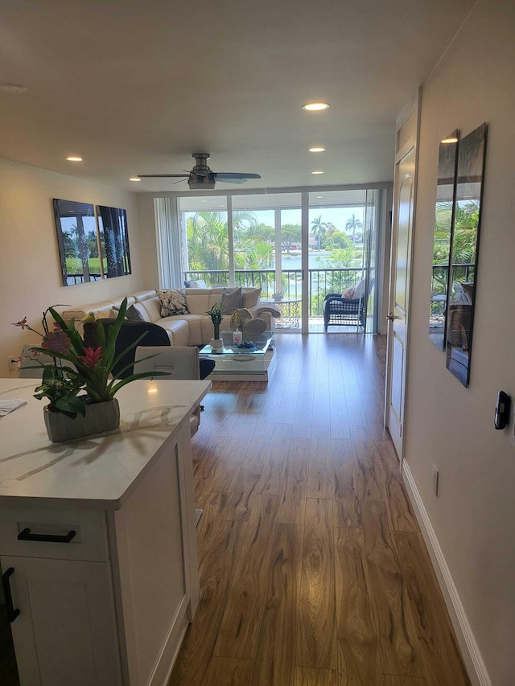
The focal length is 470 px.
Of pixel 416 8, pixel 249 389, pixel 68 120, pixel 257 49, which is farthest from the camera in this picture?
pixel 249 389

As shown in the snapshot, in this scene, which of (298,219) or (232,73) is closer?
(232,73)

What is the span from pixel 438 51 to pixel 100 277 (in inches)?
199

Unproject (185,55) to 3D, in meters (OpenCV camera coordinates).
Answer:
(-0.32, -1.26, 2.04)

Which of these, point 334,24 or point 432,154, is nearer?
point 334,24

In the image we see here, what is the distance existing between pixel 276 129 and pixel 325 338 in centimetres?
423

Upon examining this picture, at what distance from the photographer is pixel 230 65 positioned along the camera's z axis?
2.18 m

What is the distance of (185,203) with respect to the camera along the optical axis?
305 inches

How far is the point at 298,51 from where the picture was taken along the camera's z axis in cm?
202

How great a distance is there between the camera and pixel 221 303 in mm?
6613

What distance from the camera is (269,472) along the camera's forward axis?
121 inches

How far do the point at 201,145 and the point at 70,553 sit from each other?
3.61 metres

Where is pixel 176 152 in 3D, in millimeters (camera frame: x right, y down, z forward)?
(-743, -1753, 4289)

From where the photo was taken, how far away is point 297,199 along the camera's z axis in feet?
24.4

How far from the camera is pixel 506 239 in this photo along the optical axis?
1.31 m

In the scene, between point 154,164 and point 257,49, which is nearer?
point 257,49

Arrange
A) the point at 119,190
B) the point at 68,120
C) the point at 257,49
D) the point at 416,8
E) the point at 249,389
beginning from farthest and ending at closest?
the point at 119,190 > the point at 249,389 > the point at 68,120 > the point at 257,49 > the point at 416,8

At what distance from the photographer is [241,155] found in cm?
458

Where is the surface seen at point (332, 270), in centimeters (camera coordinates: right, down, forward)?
(128, -123, 792)

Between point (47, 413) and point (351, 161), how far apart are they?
4.55 m

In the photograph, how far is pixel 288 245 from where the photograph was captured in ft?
25.1

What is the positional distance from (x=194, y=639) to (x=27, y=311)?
391 centimetres

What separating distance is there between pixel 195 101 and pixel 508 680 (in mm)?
2958
